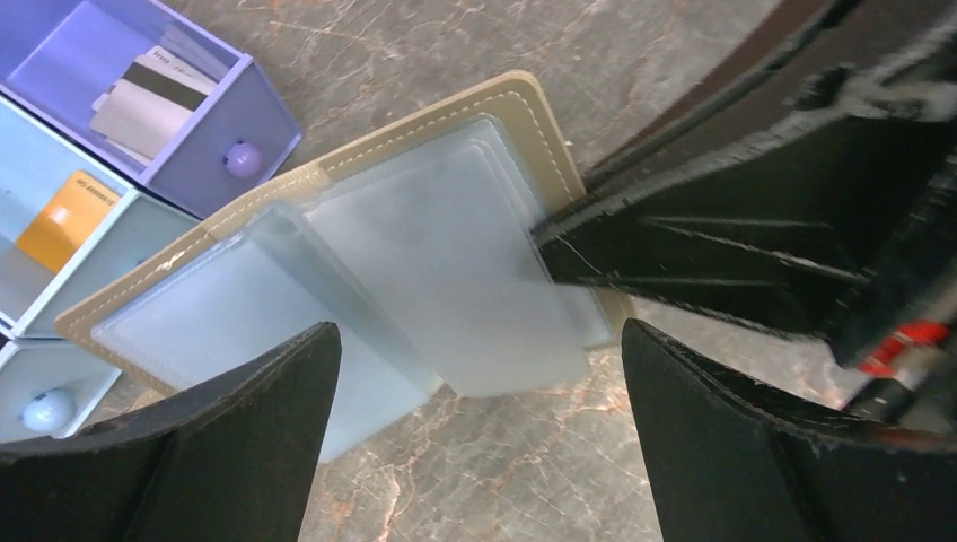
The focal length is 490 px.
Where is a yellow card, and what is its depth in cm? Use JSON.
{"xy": [78, 208], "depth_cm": 27.3}
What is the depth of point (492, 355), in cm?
17.3
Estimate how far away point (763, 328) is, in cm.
12.3
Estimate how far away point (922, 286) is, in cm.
9.5
